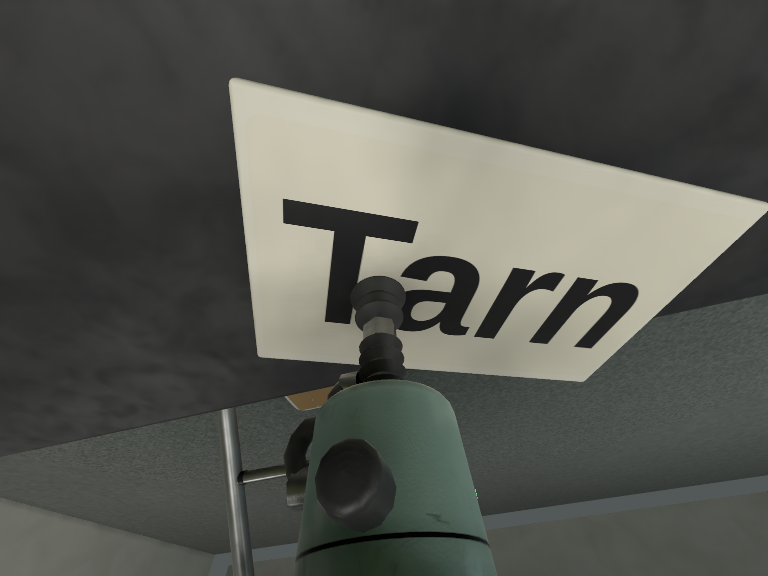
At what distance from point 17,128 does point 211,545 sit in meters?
5.07

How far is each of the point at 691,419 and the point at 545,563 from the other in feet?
9.22

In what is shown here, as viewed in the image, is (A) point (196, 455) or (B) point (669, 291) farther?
(A) point (196, 455)

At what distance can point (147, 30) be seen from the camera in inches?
3.87

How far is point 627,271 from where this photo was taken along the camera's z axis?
12.4 centimetres

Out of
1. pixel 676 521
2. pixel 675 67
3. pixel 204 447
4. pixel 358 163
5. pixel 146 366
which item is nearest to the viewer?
pixel 358 163

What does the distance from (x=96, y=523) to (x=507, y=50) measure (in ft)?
14.65

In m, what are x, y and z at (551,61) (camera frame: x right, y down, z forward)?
(0.066, -0.090, 0.110)

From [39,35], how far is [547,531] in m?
5.29

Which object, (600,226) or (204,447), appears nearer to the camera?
(600,226)

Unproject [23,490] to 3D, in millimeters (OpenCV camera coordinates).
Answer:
(-2735, 1536, 2113)

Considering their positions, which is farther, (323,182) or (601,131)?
(601,131)

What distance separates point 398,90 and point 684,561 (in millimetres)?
5550

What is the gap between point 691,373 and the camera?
1634 mm

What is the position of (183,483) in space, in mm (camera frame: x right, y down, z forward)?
(-1588, 1548, 2206)

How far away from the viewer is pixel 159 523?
279.5 cm

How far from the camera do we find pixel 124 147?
12.0cm

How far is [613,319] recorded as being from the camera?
14.4 centimetres

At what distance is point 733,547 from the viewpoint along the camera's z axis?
123.35 inches

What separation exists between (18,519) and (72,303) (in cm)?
387.6

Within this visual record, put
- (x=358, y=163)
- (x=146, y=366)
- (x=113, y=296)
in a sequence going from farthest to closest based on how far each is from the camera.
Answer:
(x=146, y=366) → (x=113, y=296) → (x=358, y=163)

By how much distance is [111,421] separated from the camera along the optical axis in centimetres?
25.2

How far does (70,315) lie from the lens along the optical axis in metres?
0.17
